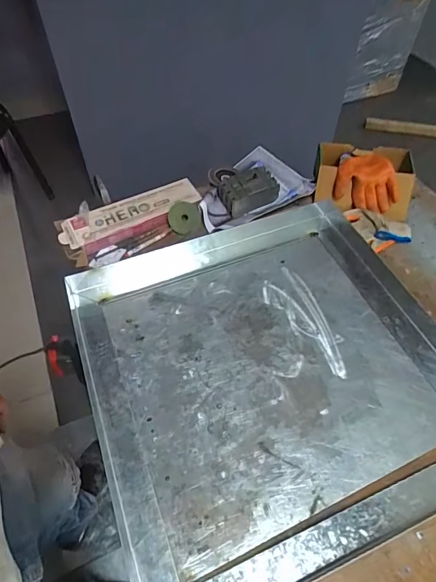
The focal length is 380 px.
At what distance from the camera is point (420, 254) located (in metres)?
0.893

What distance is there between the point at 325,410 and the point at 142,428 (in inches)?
12.31

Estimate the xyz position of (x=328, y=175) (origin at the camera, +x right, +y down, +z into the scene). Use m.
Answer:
(0.276, -0.286, 0.957)

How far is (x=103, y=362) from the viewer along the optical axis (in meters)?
0.710

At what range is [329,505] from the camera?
0.577 metres

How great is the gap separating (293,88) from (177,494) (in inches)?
61.78

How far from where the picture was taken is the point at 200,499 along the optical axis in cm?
58.2

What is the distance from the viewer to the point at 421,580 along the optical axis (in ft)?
1.722

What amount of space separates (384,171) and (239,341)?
0.585 m

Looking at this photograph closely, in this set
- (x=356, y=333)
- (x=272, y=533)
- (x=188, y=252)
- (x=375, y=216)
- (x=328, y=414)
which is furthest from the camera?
(x=375, y=216)

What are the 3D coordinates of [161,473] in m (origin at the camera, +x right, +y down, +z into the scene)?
(-0.089, 0.286, 0.602)

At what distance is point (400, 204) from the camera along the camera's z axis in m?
0.956

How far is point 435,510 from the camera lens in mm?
563

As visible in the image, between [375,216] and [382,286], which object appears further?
[375,216]

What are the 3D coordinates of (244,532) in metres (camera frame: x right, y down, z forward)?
(0.039, 0.349, 0.557)

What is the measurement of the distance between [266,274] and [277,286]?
0.130ft

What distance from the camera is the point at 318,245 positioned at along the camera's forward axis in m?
0.886

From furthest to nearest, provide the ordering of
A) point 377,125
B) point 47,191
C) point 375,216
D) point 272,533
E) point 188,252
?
point 377,125
point 47,191
point 375,216
point 188,252
point 272,533

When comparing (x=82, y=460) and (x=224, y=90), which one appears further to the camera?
(x=224, y=90)

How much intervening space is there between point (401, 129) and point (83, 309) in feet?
7.877

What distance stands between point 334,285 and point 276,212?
229mm

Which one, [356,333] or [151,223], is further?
[151,223]

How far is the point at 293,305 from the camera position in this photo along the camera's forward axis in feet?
2.584
